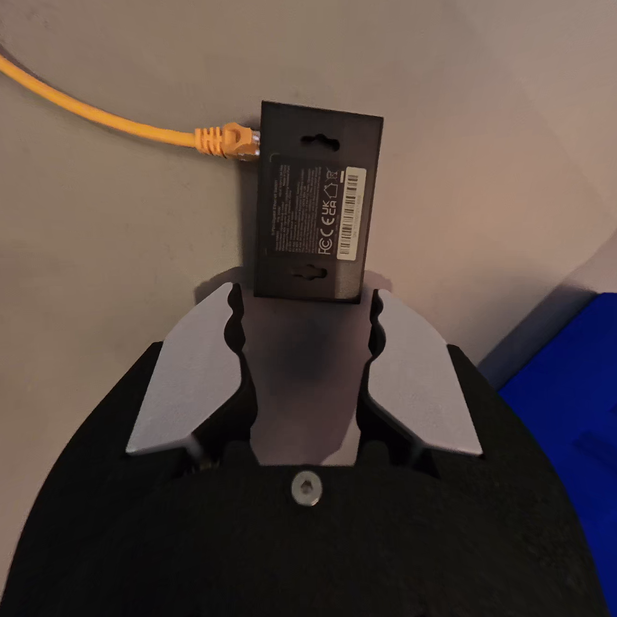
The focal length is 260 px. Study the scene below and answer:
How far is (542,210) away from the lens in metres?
0.150

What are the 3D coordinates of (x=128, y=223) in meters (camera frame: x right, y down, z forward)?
(-0.093, -0.044, 0.134)

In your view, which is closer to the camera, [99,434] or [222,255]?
[99,434]

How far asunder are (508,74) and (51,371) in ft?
0.963

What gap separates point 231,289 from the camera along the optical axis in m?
0.116

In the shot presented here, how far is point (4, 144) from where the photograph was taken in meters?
0.122

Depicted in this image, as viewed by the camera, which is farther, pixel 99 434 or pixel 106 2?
pixel 106 2

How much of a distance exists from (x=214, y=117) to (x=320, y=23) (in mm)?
66

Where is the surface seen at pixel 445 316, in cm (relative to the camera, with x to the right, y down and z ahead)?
(8.4, 0.5, 15.9)

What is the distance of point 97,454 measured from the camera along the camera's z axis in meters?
0.057

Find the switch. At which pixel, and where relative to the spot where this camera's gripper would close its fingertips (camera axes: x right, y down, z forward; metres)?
(317, 200), offset (0.005, -0.038, -0.026)

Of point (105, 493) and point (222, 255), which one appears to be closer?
point (105, 493)

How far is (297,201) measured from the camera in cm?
11.6

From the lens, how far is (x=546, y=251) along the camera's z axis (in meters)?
0.156

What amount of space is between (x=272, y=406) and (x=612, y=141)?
9.76 inches

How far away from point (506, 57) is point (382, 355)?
169mm

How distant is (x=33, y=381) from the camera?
0.147 meters

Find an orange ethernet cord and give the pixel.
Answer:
(100, 117)

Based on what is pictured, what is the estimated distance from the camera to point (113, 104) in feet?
0.402
